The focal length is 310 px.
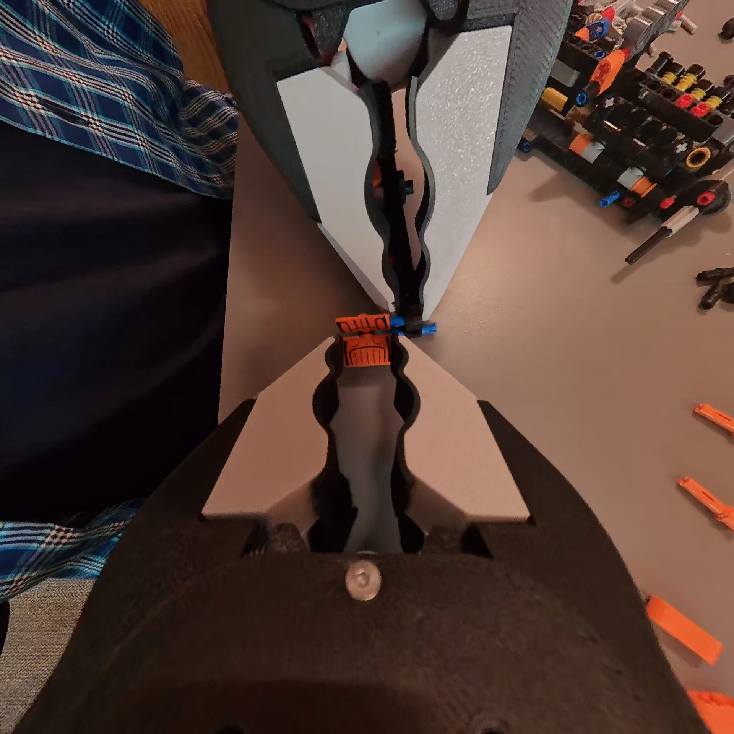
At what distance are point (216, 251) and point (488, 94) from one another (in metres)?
0.170

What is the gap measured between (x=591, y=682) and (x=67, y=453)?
195mm

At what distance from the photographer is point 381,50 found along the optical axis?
0.099m

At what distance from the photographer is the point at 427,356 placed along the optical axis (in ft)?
0.374

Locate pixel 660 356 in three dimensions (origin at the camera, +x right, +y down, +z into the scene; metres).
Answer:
(0.141, -0.005, 0.147)

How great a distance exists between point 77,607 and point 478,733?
49.86 inches

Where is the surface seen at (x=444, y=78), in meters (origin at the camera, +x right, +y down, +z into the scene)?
(0.022, -0.081, 0.086)

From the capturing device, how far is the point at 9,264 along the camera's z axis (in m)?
0.116

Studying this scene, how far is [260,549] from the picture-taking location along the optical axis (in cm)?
6.3

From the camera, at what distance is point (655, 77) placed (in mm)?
151

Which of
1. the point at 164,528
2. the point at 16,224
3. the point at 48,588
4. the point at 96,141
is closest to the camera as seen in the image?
the point at 164,528

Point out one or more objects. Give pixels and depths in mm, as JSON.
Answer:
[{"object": "blue pin", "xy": [427, 328], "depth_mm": 157}]

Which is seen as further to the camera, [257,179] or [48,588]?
[48,588]

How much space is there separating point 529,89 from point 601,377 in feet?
0.403

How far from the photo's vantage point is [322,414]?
0.322 ft

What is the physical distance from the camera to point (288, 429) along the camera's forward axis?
83 mm

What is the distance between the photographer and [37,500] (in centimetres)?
13.9

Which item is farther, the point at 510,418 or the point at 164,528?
the point at 510,418
